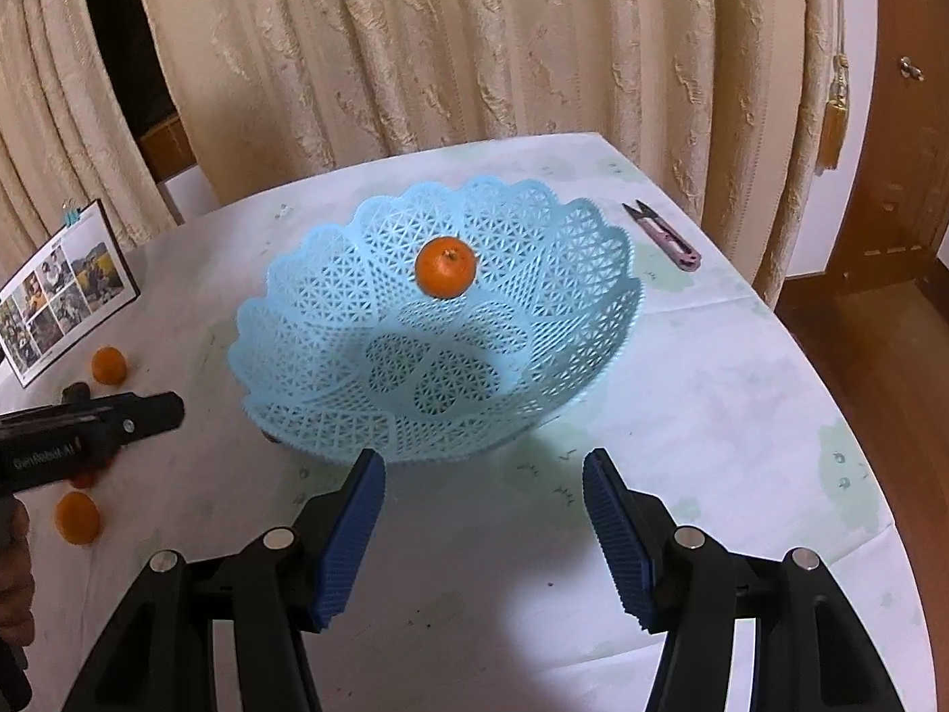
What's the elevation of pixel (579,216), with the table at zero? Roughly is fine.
Its height is 5 cm.
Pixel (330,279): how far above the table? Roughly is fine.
Its height is 3 cm.
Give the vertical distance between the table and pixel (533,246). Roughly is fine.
Its height is 2 cm.
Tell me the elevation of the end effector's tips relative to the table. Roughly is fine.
The tips are 5 cm up.
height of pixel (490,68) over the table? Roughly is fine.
It's 7 cm up.
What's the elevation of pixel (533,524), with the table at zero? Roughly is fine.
Its height is 0 cm.
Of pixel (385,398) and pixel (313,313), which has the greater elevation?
It's pixel (313,313).
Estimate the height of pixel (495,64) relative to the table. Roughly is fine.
It's 8 cm up.
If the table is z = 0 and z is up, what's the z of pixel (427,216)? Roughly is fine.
It's 3 cm up.
